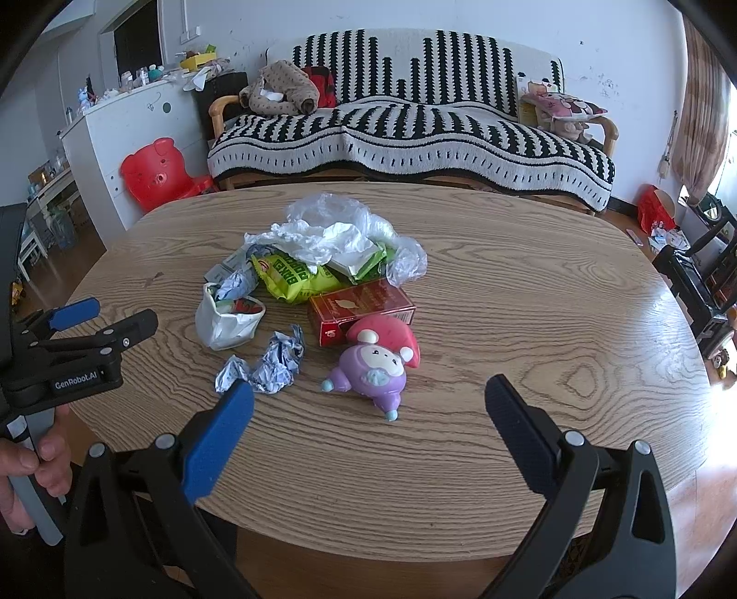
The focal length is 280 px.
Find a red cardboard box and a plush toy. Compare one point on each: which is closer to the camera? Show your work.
Red cardboard box: pixel (336, 310), depth ≈ 24.9 cm
Plush toy: pixel (369, 369), depth ≈ 20.6 cm
Depths: 20.6 < 24.9
Answer: plush toy
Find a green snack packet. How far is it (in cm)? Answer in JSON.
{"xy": [288, 279], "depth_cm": 26.0}
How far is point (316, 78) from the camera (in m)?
1.044
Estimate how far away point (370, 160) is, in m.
0.888
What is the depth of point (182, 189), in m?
1.009
